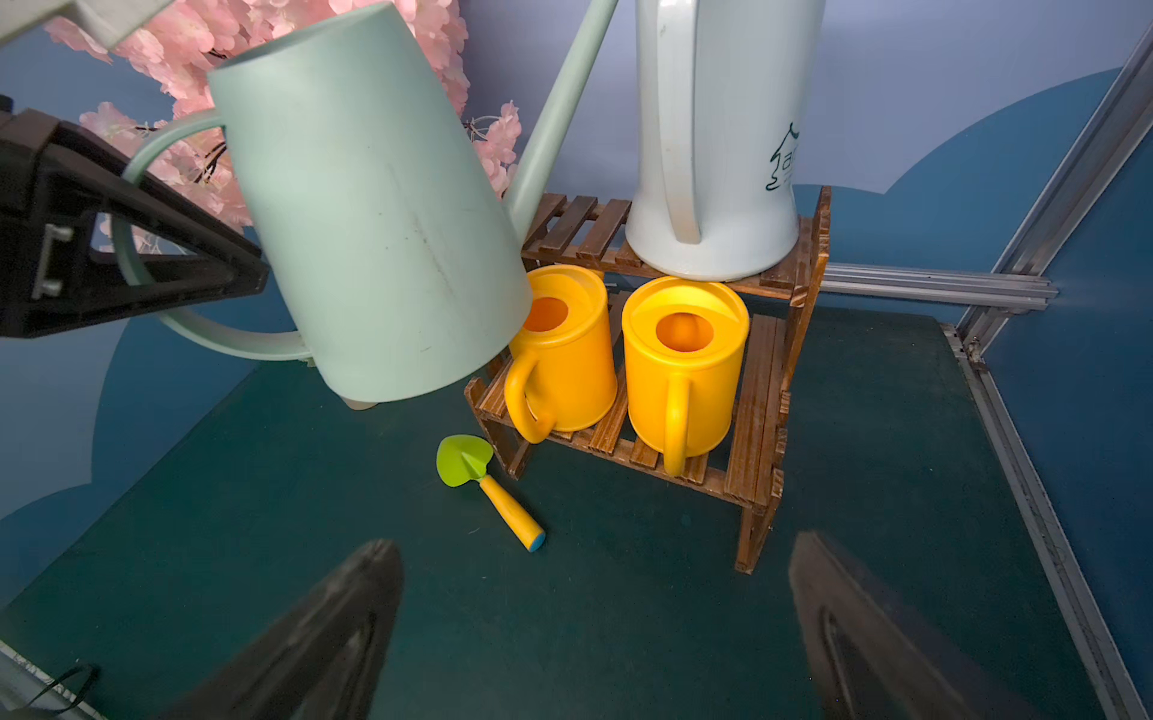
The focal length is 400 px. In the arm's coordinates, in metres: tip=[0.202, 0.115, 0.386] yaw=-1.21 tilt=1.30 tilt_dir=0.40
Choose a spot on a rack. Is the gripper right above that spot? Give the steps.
Rack: pixel (759, 399)
Where the gripper would land: below the picture
Error right in the picture ≈ 0.142 m
Error up in the picture ≈ 0.216 m
Picture right, in the arm's axes = (cos(yaw), sin(yaw)) = (cos(-1.21), sin(-1.21)) = (0.353, -0.936)
Picture up, in the arm's axes = (-sin(yaw), cos(yaw)) = (0.936, 0.353)
Move = error right · picture right + error up · picture up = 0.142 · (0.353, -0.936) + 0.216 · (0.936, 0.353) = (0.252, -0.057) m
Target = tip + move = (0.202, 0.115) + (0.252, -0.057) = (0.454, 0.058) m
Distance to move = √(0.252² + (-0.057)²) = 0.258 m
Lined up (within 0.02 m)? 0.258 ≥ 0.02, so no
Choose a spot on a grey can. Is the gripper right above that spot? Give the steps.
Grey can: pixel (731, 155)
Where the gripper would land: below the picture
Error right in the picture ≈ 0.099 m
Error up in the picture ≈ 0.236 m
Picture right, in the arm's axes = (cos(yaw), sin(yaw)) = (cos(-1.21), sin(-1.21)) = (0.353, -0.936)
Picture up, in the arm's axes = (-sin(yaw), cos(yaw)) = (0.936, 0.353)
Move = error right · picture right + error up · picture up = 0.099 · (0.353, -0.936) + 0.236 · (0.936, 0.353) = (0.256, -0.009) m
Target = tip + move = (0.202, 0.115) + (0.256, -0.009) = (0.458, 0.106) m
Distance to move = √(0.256² + (-0.009)²) = 0.256 m
Lined up (within 0.02 m)? 0.256 ≥ 0.02, so no
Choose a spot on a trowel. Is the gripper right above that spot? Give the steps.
Trowel: pixel (487, 480)
Where the gripper would land: below the picture
Error right in the picture ≈ -0.168 m
Error up in the picture ≈ 0.230 m
Picture right, in the arm's axes = (cos(yaw), sin(yaw)) = (cos(-1.21), sin(-1.21)) = (0.353, -0.936)
Picture up, in the arm's axes = (-sin(yaw), cos(yaw)) = (0.936, 0.353)
Move = error right · picture right + error up · picture up = -0.168 · (0.353, -0.936) + 0.230 · (0.936, 0.353) = (0.156, 0.238) m
Target = tip + move = (0.202, 0.115) + (0.156, 0.238) = (0.358, 0.353) m
Distance to move = √(0.156² + 0.238²) = 0.285 m
Lined up (within 0.02 m)? 0.285 ≥ 0.02, so no
